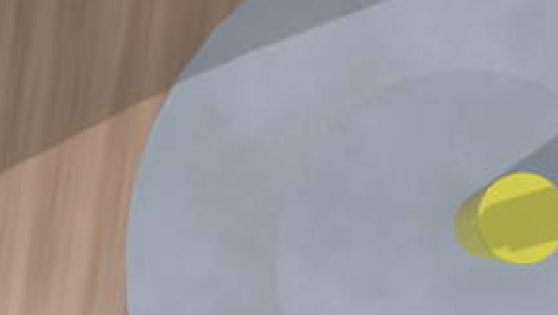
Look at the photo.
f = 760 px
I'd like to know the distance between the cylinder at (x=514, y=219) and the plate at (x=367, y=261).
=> 3.0 inches
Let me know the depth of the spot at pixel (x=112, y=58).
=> 11.2 inches
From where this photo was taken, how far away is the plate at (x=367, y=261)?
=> 10.2 inches
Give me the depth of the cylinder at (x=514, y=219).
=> 7.5 inches
